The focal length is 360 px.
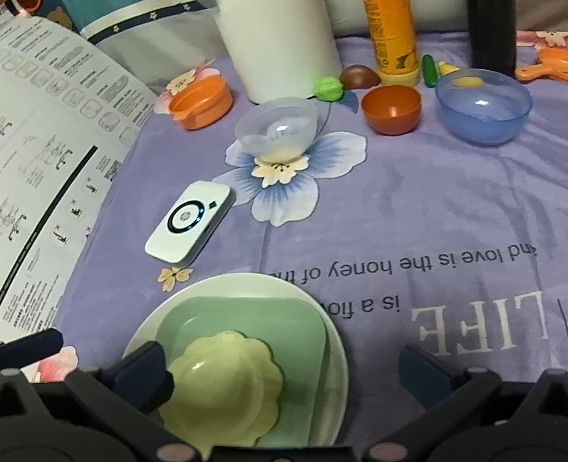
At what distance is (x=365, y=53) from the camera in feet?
1.600

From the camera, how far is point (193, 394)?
23.8 cm

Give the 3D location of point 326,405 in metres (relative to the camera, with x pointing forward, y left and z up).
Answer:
(0.205, -0.027, -0.108)

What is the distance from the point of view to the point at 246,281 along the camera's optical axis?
0.919 ft

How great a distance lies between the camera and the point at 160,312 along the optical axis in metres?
0.287

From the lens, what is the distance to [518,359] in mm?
195

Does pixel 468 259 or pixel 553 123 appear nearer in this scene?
pixel 468 259

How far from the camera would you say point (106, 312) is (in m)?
0.337

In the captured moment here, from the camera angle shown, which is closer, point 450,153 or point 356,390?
point 356,390

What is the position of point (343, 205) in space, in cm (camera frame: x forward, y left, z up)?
(32.6, -5.4, 2.4)

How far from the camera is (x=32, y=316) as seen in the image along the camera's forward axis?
0.372m

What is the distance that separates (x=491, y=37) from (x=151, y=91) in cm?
61.5

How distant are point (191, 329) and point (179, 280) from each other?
6.1 centimetres

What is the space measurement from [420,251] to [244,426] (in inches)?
7.24

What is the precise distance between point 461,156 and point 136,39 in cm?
61.1

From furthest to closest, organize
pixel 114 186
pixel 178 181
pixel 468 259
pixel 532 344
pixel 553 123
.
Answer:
pixel 114 186
pixel 178 181
pixel 553 123
pixel 468 259
pixel 532 344

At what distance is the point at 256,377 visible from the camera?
9.12 inches

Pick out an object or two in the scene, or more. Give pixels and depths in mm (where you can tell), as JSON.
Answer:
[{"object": "blue bowl", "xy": [484, 106], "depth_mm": 350}, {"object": "round white plate", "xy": [335, 367], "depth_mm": 216}, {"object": "scalloped yellow plate", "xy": [223, 392], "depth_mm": 233}, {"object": "orange scoop", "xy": [559, 66], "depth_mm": 360}, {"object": "square green plate", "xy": [262, 318], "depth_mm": 262}, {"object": "small red-brown bowl", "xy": [391, 109]}]
